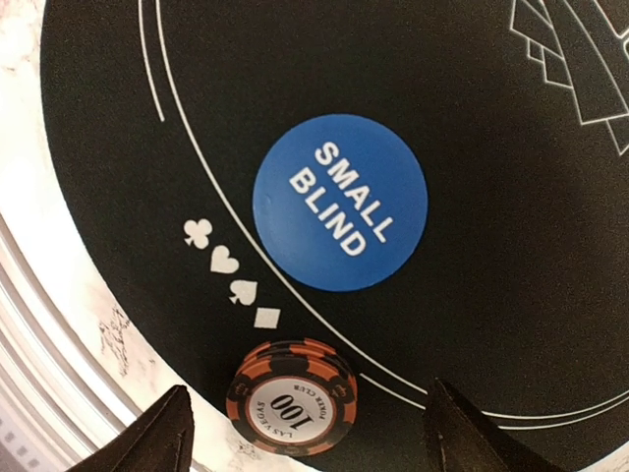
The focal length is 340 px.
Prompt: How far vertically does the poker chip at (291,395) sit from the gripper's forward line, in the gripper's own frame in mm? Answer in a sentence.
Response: In the end effector frame, the vertical misalignment between the approach axis and the poker chip at (291,395) is 5 millimetres up.

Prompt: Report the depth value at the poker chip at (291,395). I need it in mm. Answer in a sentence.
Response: The camera sees the poker chip at (291,395) at a depth of 92 millimetres.

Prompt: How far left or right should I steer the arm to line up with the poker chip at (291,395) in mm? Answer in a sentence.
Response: The sideways correction needed to align the end effector with the poker chip at (291,395) is 6 millimetres left.

